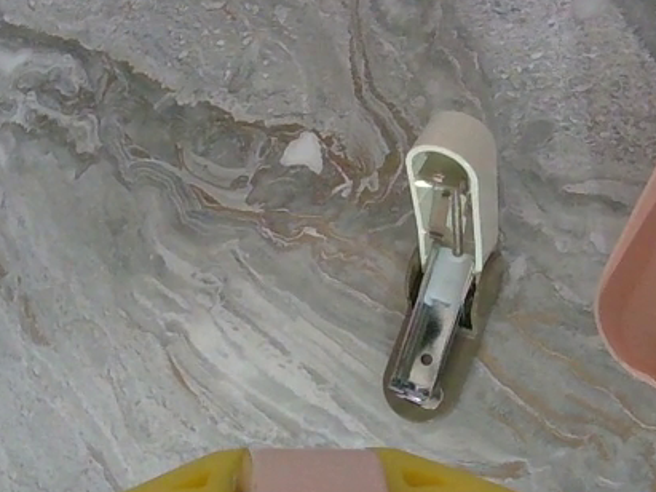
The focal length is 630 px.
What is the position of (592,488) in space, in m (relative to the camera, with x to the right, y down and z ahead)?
(0.085, 0.078, 0.203)

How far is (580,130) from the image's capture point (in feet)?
0.760

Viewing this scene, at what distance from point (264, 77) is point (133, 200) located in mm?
90

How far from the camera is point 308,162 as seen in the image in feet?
0.901

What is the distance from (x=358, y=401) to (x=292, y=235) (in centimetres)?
7.5

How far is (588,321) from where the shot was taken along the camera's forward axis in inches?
8.47

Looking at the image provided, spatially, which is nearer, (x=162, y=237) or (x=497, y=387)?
(x=497, y=387)

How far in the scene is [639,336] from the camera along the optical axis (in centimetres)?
20.6

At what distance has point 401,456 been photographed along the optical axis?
8.9cm

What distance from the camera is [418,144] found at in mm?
177

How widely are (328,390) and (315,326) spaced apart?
26 millimetres

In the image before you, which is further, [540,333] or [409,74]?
[409,74]

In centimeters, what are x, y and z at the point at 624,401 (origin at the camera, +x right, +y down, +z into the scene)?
(9.7, 5.1, 20.5)

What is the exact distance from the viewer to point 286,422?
0.250 metres

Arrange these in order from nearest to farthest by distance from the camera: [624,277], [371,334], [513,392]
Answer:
[624,277]
[513,392]
[371,334]

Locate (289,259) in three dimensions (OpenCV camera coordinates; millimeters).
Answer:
(-17, 6, 266)

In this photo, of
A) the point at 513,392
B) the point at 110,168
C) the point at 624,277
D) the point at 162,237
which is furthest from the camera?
the point at 110,168

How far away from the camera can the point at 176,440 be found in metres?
0.267

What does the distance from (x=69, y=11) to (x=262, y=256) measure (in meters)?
0.213

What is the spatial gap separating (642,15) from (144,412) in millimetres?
259

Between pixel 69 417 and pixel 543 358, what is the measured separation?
21.7 cm

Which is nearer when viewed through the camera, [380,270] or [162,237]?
[380,270]

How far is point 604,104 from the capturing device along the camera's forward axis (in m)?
0.231
